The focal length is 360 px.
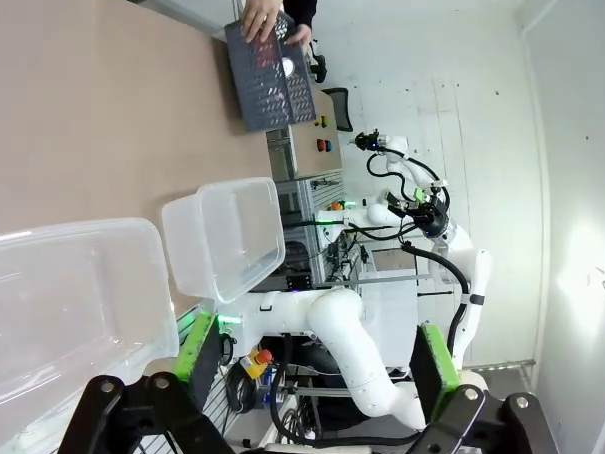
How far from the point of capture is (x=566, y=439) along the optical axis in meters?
2.04

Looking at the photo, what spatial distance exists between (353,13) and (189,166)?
9.939 feet

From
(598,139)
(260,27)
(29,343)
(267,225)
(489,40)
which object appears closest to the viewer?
(29,343)

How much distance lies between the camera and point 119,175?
0.52m

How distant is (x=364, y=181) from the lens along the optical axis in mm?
3187

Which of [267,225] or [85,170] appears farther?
[267,225]

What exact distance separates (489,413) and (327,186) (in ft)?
7.69

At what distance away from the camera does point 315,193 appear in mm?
2137

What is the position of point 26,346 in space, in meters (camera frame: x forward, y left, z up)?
(0.332, 0.335, -0.142)

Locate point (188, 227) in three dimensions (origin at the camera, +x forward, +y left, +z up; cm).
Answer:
(58.0, 18.8, 0.0)

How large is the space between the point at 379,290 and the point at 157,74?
172.8 centimetres

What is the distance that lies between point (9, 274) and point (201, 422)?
40.1 cm

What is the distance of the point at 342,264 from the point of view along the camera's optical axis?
2.33m

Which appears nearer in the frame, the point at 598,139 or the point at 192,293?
the point at 192,293

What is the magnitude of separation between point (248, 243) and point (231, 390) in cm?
45.8

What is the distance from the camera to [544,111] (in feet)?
8.38

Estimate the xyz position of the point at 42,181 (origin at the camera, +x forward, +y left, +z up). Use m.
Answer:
(0.384, 0.337, 0.062)

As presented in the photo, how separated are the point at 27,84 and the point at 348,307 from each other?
2.651 ft

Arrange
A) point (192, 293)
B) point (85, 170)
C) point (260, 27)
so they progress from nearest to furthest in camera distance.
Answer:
point (85, 170), point (192, 293), point (260, 27)

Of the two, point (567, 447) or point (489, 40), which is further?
point (489, 40)

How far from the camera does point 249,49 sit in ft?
2.64

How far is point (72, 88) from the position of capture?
0.43 metres

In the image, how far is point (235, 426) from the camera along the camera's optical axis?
3.220ft
